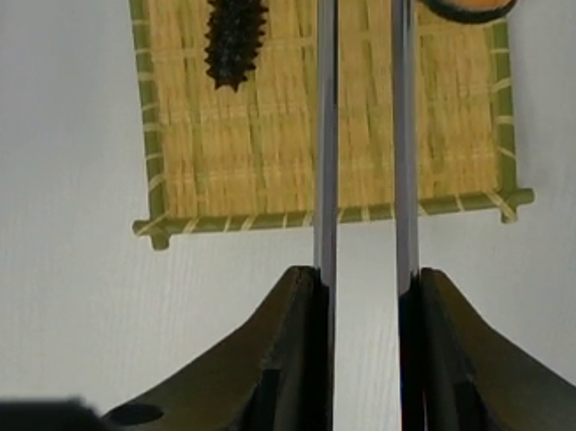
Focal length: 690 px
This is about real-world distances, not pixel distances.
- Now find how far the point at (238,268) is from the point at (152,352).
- 0.076 m
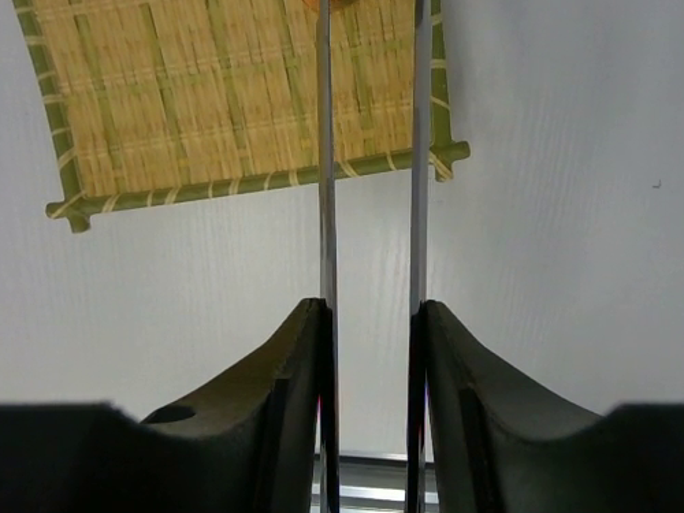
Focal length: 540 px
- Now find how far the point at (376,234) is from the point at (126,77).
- 0.156 m
